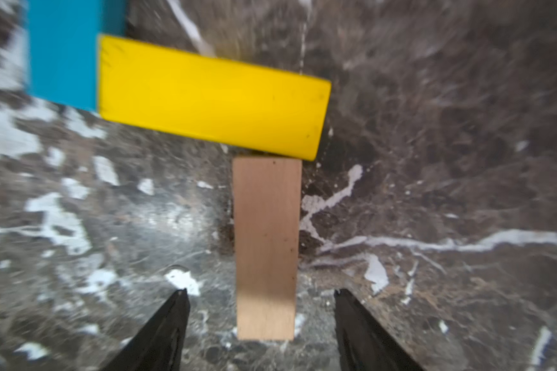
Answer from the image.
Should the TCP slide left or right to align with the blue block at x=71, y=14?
Left
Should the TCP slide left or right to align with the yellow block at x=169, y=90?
Left
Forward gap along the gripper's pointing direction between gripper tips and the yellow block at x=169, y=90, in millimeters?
28 mm
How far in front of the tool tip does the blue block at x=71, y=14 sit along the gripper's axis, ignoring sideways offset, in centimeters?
3.3 cm
